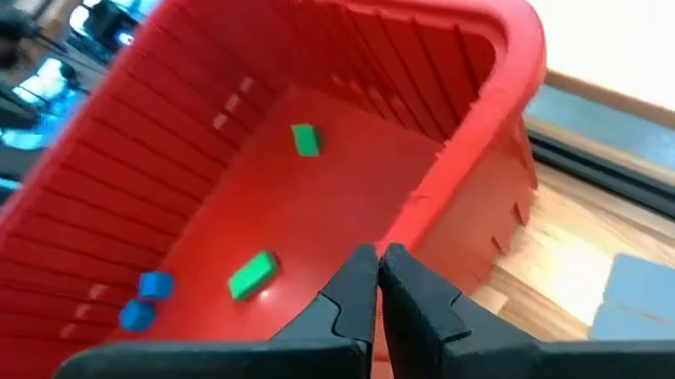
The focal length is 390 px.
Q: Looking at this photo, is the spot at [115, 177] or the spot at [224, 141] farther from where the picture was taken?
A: Of the pair the spot at [115, 177] and the spot at [224, 141], the one farther out is the spot at [224, 141].
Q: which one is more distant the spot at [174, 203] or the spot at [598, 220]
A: Ranking the spot at [174, 203] and the spot at [598, 220] by depth, the farther comes out as the spot at [174, 203].
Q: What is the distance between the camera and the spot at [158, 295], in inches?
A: The depth of the spot at [158, 295] is 19.9 inches.
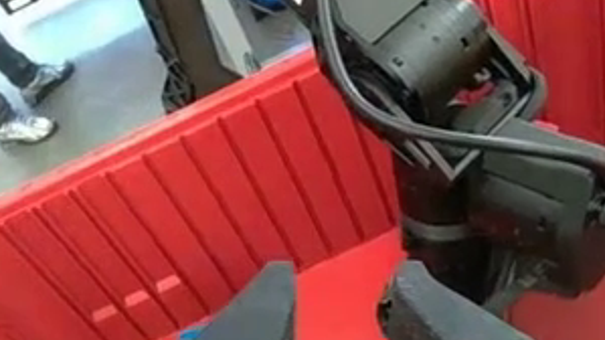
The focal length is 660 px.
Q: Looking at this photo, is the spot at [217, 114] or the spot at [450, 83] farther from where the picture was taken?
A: Of the pair the spot at [217, 114] and the spot at [450, 83], the one farther out is the spot at [217, 114].
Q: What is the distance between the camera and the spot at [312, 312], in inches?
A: The depth of the spot at [312, 312] is 21.5 inches.
